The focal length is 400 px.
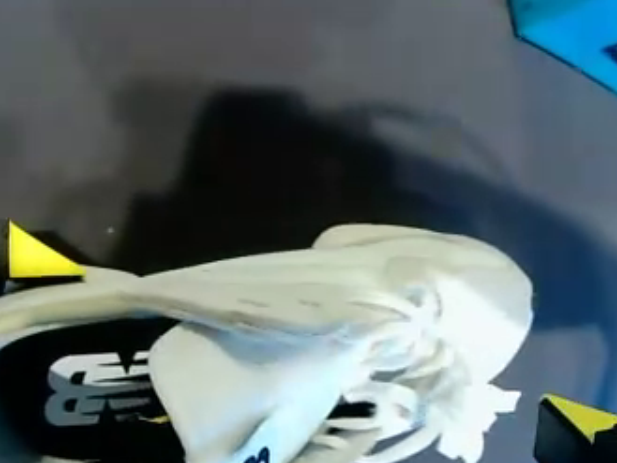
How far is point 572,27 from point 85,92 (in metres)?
0.351

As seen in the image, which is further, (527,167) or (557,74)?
(557,74)

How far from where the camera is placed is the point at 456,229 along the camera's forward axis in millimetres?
242

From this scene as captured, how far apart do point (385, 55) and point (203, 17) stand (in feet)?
0.377

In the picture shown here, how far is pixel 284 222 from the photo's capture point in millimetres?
205

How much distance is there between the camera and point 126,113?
0.179 meters

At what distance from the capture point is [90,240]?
17.1cm

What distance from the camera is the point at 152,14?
18.3 centimetres

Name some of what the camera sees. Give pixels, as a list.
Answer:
- tongue (231,435)

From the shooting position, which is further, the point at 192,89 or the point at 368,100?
the point at 368,100

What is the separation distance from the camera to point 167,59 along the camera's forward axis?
0.612 ft

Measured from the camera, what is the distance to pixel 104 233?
0.174 metres

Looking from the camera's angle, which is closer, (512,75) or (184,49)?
(184,49)

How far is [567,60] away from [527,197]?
0.553 feet

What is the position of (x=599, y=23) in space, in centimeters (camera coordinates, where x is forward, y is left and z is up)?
(22.5, -22.3, 18.0)

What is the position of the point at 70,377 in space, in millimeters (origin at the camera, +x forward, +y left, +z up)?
(129, 98, -54)

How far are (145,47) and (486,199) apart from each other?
0.236 metres

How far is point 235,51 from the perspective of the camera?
199 mm
